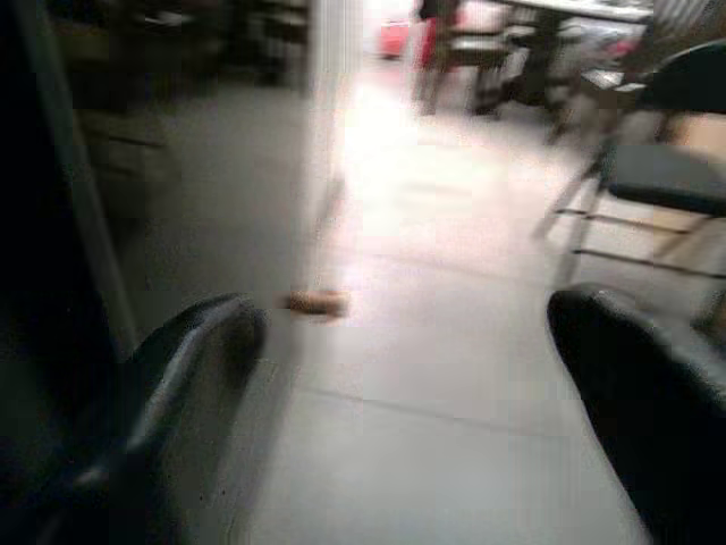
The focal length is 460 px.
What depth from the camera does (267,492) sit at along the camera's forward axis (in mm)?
808

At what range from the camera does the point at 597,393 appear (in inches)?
3.33

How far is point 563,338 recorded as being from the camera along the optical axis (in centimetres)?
9.6

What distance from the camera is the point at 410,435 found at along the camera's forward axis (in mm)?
913

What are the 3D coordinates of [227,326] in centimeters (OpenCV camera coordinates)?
(-2.5, 1.1, 8.5)

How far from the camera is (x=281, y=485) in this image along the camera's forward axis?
81.9 centimetres

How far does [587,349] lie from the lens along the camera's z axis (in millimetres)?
88

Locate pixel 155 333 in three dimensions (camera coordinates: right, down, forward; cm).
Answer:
(-3.5, 1.1, 7.8)

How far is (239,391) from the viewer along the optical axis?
0.302 ft

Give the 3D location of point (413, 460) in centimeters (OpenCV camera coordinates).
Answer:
(9.5, 36.7, 87.5)

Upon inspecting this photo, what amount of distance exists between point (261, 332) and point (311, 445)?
2.752 ft

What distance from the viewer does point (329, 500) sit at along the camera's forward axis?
81.1 centimetres

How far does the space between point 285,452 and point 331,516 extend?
0.142 m

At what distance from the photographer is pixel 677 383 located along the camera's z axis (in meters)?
0.066
